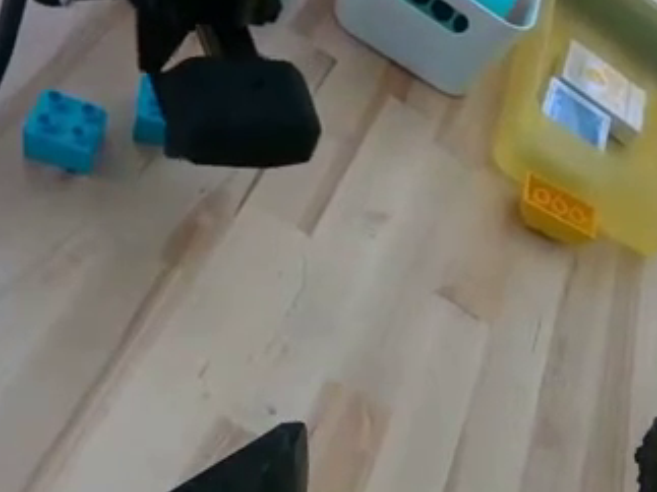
With respect to the gripper, is the small blue block at (x=66, y=123) located on the left or on the right?
[A] right [B] left

B

gripper pushed 20 inches where it points... still short of the small blue block at (x=66, y=123)?
[A] No [B] Yes

A

